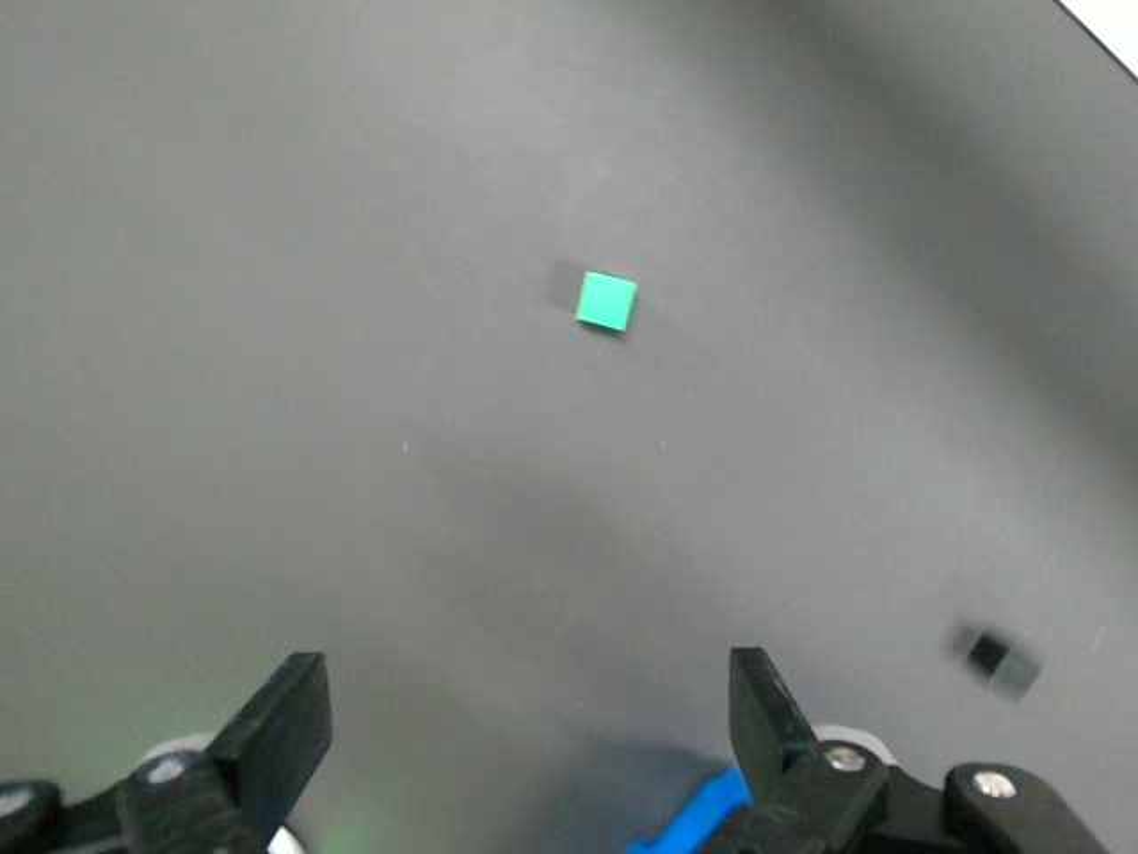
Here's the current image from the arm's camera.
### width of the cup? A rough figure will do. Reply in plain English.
I can't see the cup here.

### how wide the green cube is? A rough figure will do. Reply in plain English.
0.04 m

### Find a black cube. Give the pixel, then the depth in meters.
column 996, row 657, 0.60 m

